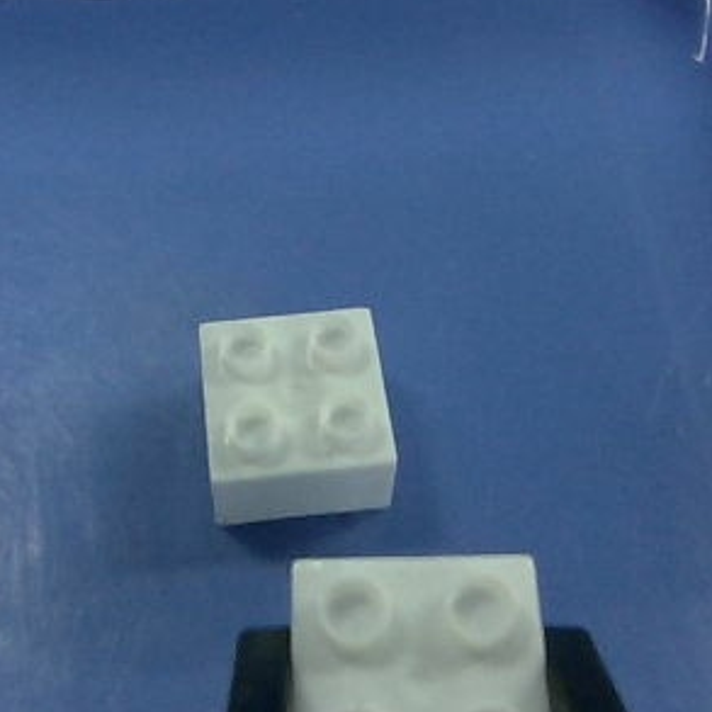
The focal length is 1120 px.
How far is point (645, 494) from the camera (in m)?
0.210
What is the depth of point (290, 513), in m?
0.200
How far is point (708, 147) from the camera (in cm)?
26.0
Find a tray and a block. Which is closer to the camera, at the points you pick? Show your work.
Tray: pixel (581, 98), depth ≈ 26.7 cm
Block: pixel (302, 443), depth ≈ 19.1 cm
Compare the depths: 19.1 < 26.7
Closer: block
